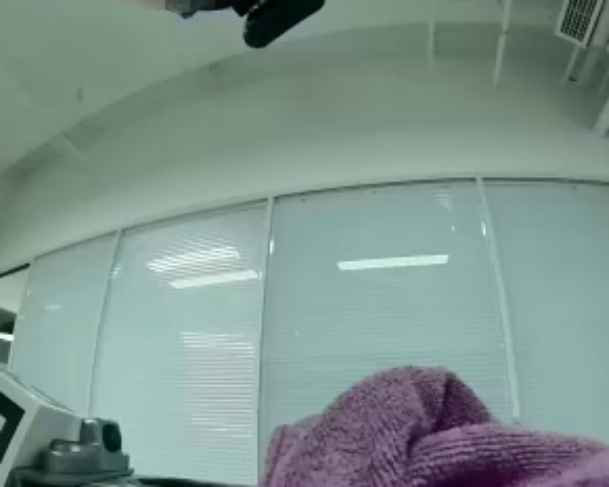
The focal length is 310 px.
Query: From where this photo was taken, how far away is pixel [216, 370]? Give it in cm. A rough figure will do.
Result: 149 centimetres
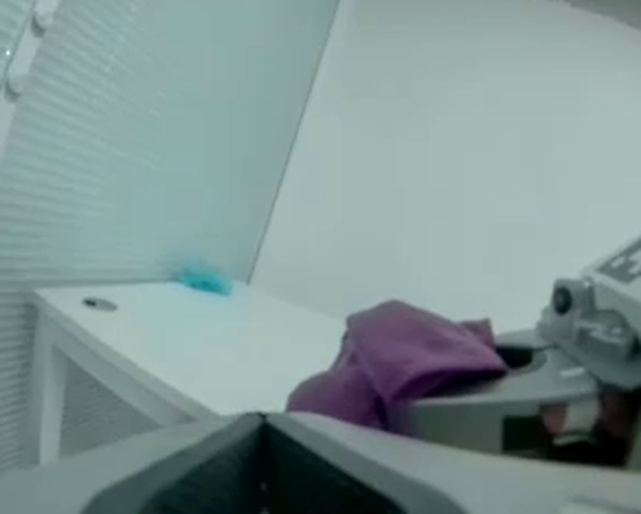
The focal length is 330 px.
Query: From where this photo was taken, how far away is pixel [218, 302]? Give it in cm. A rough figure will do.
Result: 86 centimetres
